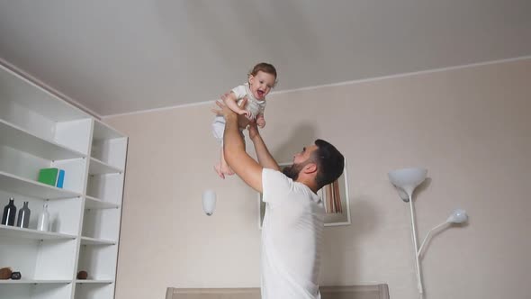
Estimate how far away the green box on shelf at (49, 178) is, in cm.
302.0
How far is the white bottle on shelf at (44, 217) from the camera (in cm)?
295.2
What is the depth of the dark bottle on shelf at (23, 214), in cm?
278.7
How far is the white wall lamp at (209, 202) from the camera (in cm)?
291.6
